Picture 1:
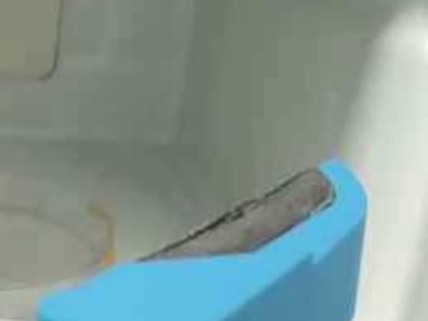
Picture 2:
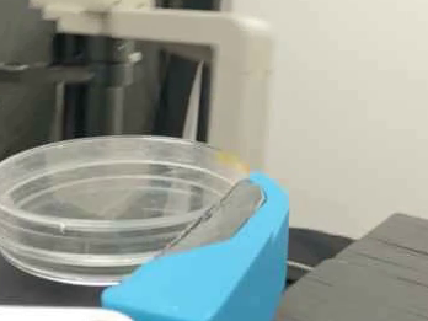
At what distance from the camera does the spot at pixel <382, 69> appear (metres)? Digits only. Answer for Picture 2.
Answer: 0.996
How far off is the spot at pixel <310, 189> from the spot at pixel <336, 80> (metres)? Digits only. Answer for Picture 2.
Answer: 0.226
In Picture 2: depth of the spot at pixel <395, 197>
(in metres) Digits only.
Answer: 1.012
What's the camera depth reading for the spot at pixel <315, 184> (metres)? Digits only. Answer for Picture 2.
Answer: 1.097
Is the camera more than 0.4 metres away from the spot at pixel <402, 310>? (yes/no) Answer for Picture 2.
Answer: yes
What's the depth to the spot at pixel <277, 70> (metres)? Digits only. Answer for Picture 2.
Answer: 1.113
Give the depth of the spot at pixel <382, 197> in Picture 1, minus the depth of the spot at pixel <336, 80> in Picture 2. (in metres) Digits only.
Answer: -0.778
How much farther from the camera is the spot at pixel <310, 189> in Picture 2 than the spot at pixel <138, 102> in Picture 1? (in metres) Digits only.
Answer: 0.634
